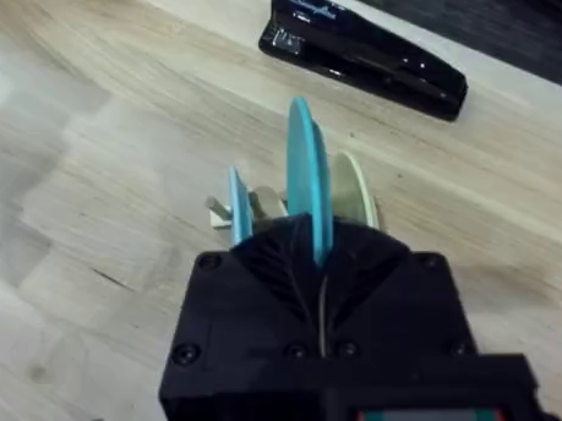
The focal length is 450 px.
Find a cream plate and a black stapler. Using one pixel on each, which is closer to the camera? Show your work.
Cream plate: pixel (356, 189), depth ≈ 26.2 cm
Black stapler: pixel (364, 52), depth ≈ 35.7 cm
Comparison: 26.2 < 35.7
Closer: cream plate
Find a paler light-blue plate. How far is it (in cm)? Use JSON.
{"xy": [239, 207], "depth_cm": 25.1}
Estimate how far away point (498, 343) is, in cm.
34.5
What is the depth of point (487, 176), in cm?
37.6
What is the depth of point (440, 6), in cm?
140.9
